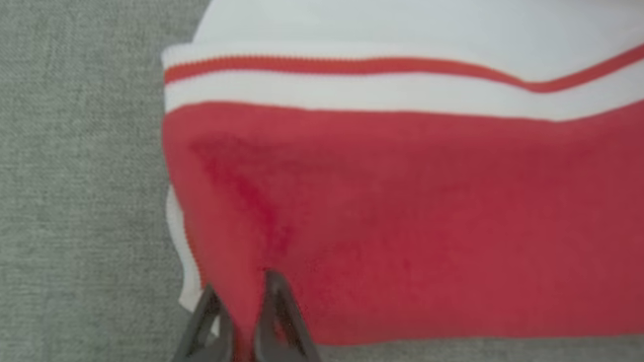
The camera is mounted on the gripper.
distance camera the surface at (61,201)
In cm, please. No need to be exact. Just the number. 10
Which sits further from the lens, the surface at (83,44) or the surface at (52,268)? surface at (83,44)
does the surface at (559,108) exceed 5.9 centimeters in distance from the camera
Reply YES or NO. YES
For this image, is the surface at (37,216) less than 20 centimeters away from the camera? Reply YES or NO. YES
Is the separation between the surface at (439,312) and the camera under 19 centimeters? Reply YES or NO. YES
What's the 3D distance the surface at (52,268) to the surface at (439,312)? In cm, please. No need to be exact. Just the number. 9
